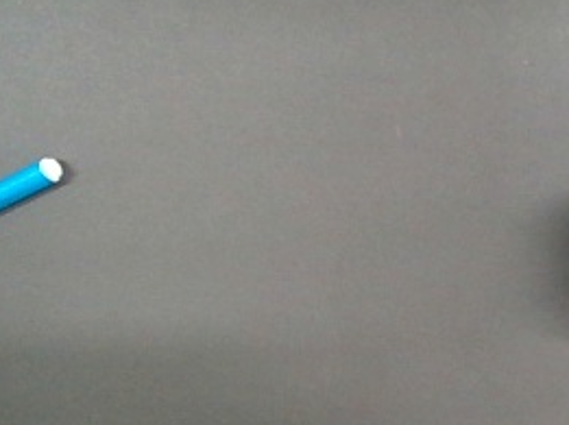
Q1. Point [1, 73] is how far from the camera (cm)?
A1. Roughly 55 cm.

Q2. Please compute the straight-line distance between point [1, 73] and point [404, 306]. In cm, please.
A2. 28 cm or so.

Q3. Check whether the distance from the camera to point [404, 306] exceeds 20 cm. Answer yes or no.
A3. Yes.

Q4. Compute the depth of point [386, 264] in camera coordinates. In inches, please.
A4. Estimated at 20 in.

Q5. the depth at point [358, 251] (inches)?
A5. The camera is 20 in from point [358, 251].

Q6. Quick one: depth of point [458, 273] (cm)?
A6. It's roughly 51 cm from the lens.

